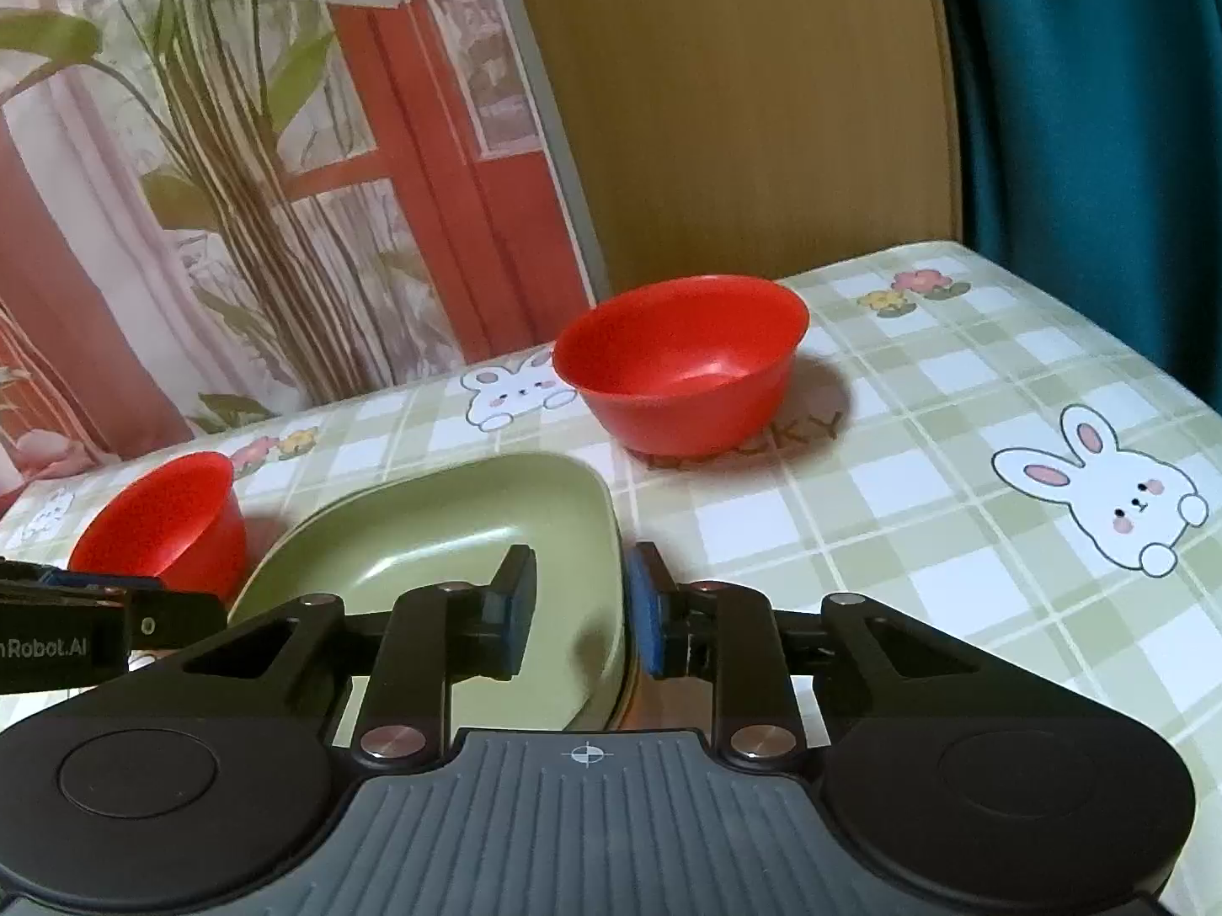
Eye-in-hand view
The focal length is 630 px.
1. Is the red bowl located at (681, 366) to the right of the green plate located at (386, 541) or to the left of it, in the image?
right
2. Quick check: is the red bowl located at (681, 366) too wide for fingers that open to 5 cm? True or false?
true
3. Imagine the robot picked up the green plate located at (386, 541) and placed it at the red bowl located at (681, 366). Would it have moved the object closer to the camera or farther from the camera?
farther
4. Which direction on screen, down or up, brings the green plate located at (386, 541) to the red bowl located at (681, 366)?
up
